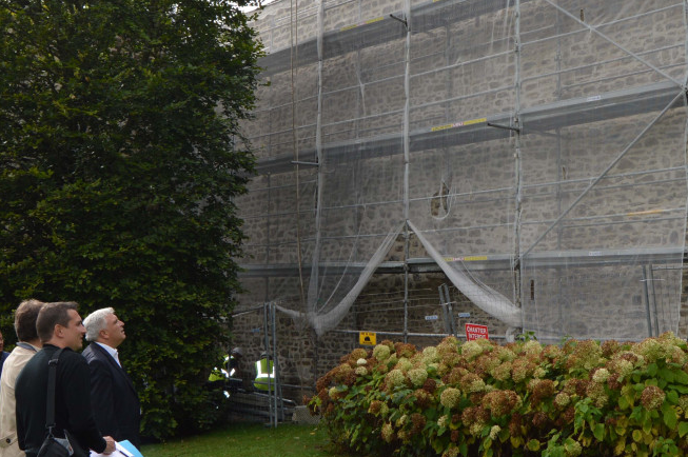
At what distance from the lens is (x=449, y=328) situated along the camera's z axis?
14.3 meters

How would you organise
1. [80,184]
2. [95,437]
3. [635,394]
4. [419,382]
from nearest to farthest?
[95,437] < [635,394] < [419,382] < [80,184]

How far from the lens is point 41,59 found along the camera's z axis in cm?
1459

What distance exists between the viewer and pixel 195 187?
1510 centimetres

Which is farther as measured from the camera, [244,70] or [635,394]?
[244,70]

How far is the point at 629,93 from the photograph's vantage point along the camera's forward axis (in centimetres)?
1128

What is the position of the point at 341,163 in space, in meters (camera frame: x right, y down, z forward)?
(-0.02, -1.06, 16.40)

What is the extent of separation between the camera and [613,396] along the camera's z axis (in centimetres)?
848

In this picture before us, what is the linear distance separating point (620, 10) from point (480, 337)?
180 inches

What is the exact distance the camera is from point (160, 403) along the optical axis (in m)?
14.4

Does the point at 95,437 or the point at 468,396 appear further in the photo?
the point at 468,396

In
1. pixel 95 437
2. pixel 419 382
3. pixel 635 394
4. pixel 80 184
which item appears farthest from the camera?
pixel 80 184

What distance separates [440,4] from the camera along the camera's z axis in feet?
46.9

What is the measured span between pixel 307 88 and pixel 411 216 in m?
3.74

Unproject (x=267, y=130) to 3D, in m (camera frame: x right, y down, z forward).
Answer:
(-1.38, -1.79, 18.39)

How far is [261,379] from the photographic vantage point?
16881 mm

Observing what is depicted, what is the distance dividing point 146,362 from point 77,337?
9.80m

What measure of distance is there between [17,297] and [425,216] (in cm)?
584

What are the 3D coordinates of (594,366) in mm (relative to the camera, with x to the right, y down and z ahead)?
(2259, 1250, 8854)

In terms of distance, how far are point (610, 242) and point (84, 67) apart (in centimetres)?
793

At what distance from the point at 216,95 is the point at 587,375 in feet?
27.6

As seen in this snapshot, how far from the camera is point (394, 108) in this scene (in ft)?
52.3

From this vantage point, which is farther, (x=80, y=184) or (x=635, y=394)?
(x=80, y=184)
